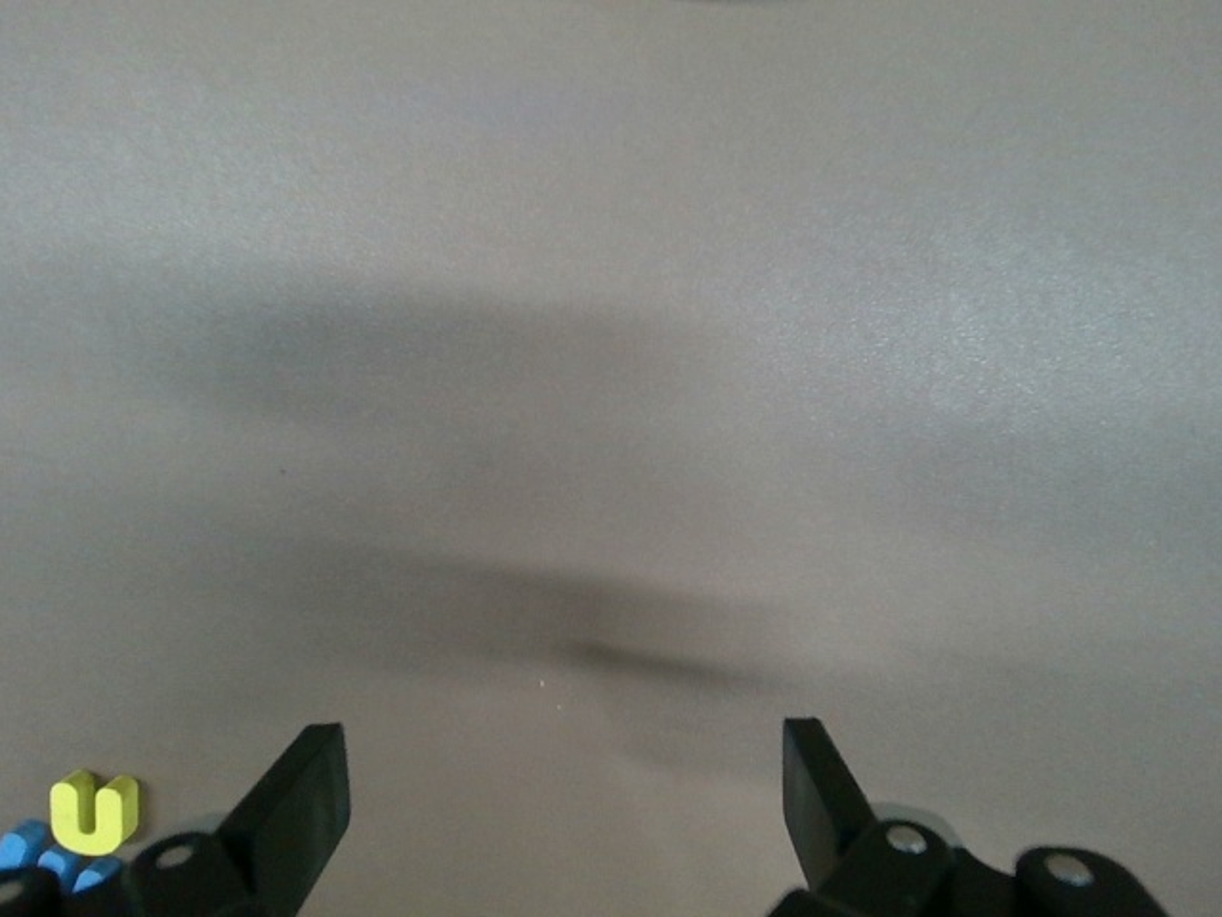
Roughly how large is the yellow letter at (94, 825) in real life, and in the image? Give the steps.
True size ≈ 2.3 cm
Opposite edges: (94, 780), (94, 854)
Size in pixels = 854 - 780 = 74 px
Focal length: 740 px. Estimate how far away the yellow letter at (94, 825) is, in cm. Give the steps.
Depth = focal length × true size / size in pixels = 740 × 2.3 / 74 = 23.0 cm
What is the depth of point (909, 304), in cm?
19.7
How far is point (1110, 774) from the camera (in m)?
0.214
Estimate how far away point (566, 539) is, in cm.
21.4
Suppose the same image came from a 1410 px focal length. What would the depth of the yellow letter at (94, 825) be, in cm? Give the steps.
Depth = focal length × true size / size in pixels = 1410 × 2.3 / 74 = 43.8 cm
